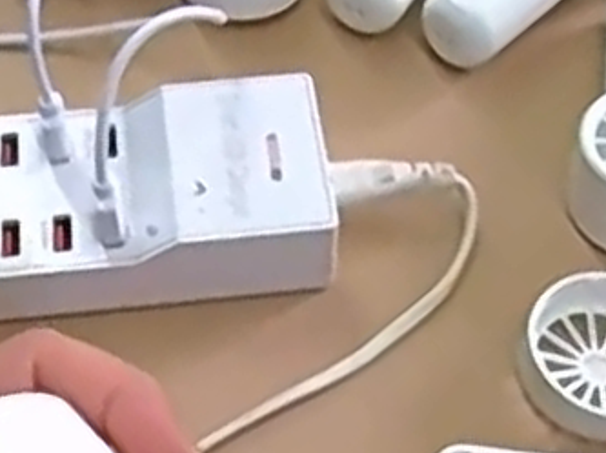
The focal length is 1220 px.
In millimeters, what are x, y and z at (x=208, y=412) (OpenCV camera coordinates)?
(-27, 53, 346)

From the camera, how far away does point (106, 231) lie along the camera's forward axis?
0.355 meters

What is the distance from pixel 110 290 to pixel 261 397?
5.4cm

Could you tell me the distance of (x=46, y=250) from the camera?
0.354m

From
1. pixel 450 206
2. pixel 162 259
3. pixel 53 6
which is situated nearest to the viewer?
pixel 162 259

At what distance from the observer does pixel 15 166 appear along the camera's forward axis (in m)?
0.369

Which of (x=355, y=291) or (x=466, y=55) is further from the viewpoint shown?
(x=466, y=55)

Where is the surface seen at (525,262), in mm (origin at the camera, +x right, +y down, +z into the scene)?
(69, 11, 381)

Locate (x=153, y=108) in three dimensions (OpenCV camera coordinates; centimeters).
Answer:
(-4.6, -3.6, 37.8)

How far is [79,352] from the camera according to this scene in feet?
0.842

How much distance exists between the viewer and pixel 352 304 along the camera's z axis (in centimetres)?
37.3

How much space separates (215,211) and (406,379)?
0.075 metres

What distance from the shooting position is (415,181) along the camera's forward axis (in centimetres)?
38.4

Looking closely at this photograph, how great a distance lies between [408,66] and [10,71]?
13.9 cm

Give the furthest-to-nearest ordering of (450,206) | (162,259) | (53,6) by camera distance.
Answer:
(53,6) → (450,206) → (162,259)

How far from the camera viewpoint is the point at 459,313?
0.372 m

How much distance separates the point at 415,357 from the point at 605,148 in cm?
8.8

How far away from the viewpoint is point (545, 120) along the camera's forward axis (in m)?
0.416

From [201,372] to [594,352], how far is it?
4.63 inches

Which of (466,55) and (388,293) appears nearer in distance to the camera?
(388,293)

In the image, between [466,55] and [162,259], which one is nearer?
[162,259]

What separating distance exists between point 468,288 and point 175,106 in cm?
10.6

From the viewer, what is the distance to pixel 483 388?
360 mm
